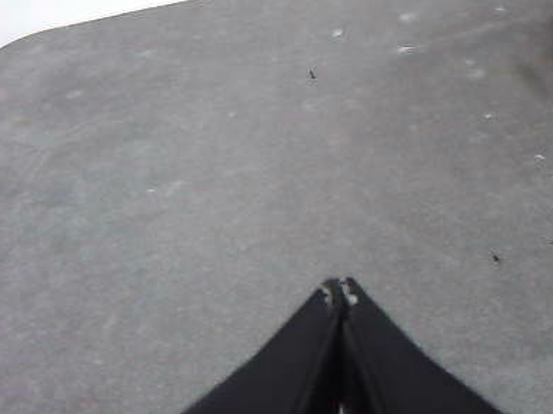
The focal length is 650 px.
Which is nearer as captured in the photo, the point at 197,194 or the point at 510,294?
the point at 510,294

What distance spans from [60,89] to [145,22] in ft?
0.531

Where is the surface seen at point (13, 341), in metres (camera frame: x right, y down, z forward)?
(-0.128, 0.066, 0.338)

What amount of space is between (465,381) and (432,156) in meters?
0.163

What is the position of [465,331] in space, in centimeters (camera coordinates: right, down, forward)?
(7.9, 5.3, 27.0)

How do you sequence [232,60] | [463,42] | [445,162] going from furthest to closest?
[232,60], [463,42], [445,162]

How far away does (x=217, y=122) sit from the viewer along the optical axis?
48.4cm

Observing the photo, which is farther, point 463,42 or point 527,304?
point 463,42

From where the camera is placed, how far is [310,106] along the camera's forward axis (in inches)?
18.49

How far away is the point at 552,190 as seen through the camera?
32.8 centimetres

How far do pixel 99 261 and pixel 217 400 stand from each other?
301 mm

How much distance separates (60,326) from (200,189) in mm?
117

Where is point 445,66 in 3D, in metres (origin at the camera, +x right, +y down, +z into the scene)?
(0.126, -0.105, 0.472)

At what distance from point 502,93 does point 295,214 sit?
0.171 meters

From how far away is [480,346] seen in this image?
10.30 inches

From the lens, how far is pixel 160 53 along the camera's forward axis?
24.94 inches

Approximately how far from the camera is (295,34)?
1.953ft

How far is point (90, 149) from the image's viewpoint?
0.495 m

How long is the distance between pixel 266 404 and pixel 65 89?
57.2cm

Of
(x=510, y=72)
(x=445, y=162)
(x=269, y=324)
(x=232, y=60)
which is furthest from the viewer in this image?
(x=232, y=60)

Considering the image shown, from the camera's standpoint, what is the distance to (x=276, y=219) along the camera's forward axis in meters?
0.366

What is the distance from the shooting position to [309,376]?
0.306ft

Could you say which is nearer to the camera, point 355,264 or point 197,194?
point 355,264
